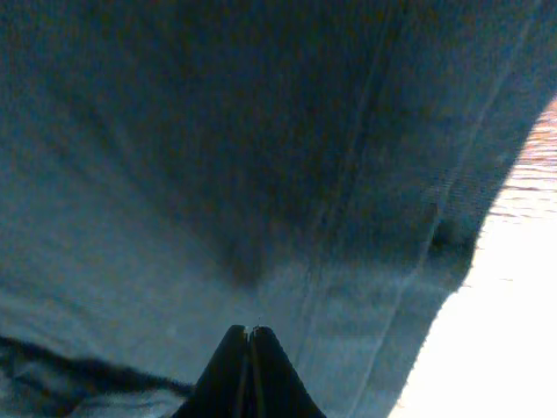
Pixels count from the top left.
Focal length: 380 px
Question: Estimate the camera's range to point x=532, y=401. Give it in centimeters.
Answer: 10.3 centimeters

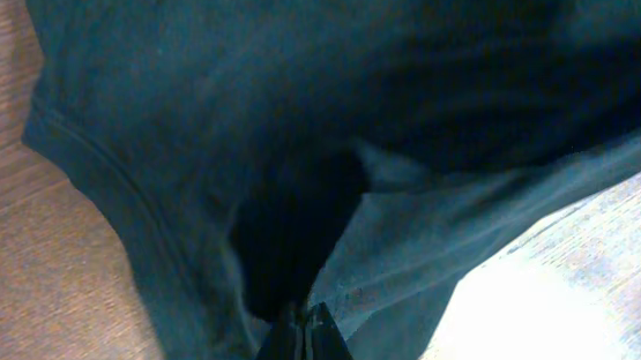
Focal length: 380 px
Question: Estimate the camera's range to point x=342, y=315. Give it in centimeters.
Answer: 20.6 centimeters

